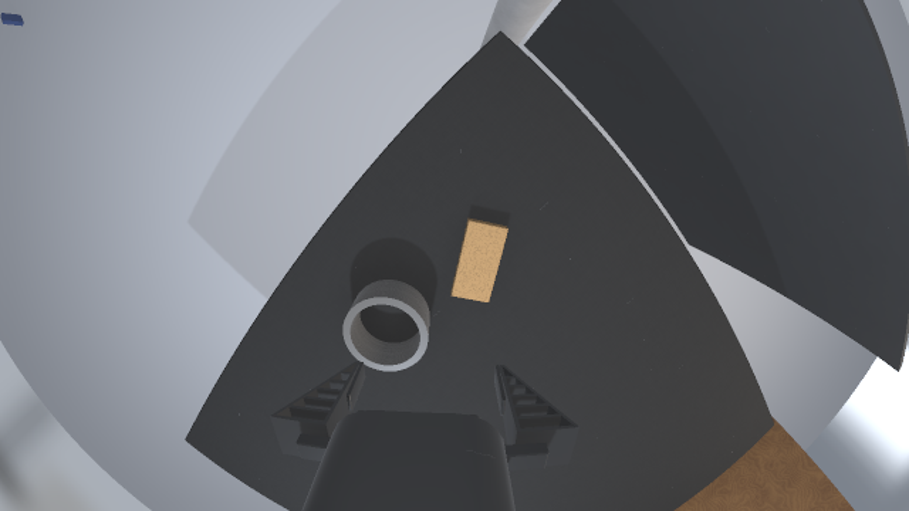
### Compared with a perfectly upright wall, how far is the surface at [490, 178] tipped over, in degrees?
Approximately 90 deg.

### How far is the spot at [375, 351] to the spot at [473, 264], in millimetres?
Approximately 152 mm.

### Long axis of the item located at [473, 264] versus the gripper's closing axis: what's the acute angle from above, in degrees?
Approximately 79 deg.

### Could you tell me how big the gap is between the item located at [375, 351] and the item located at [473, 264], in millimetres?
Approximately 32 mm.

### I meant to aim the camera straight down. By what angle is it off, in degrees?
Approximately 18 deg.

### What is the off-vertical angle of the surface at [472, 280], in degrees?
Approximately 90 deg.

